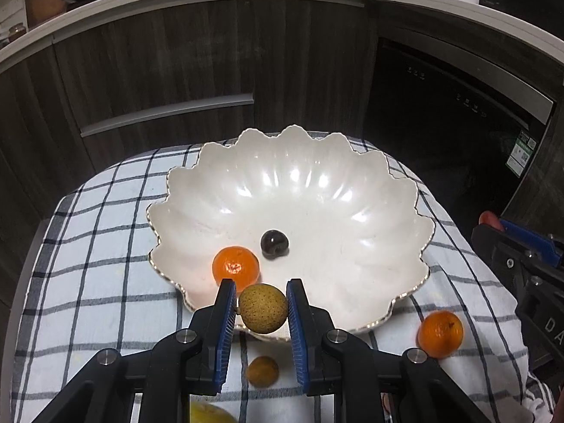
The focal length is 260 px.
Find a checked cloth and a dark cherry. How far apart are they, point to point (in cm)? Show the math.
Checked cloth: at (95, 294), depth ≈ 24.3 cm
Dark cherry: at (274, 242), depth ≈ 26.4 cm
Gap across the image ≈ 20.8 cm
Depth gap = 26.4 - 24.3 = 2.1 cm
Total distance = √(gap across the image² + depth gap²) = √(20.8² + 2.1²) = 20.9 cm
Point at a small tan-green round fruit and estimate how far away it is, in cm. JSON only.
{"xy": [262, 304], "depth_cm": 10.3}
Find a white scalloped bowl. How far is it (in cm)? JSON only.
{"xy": [351, 222], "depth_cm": 30.6}
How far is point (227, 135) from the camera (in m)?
0.84
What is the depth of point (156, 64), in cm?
61.9
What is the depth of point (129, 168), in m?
0.40
